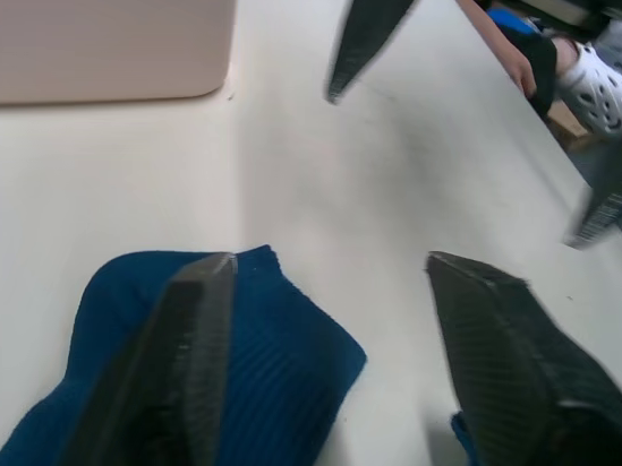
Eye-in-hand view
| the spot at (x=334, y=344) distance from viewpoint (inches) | 6 |
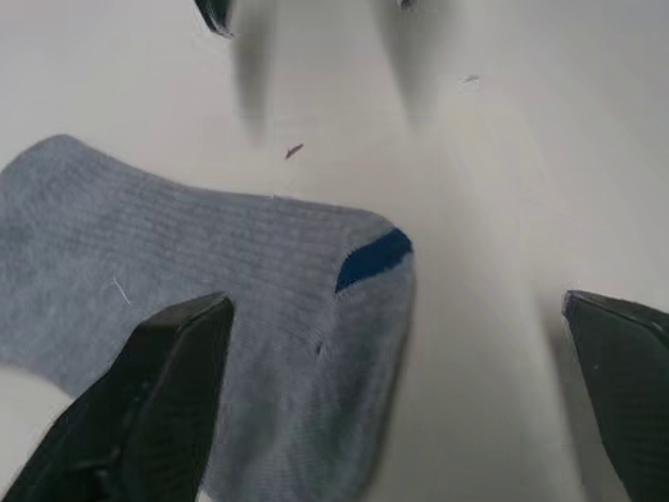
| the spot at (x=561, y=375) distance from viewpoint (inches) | 4 |
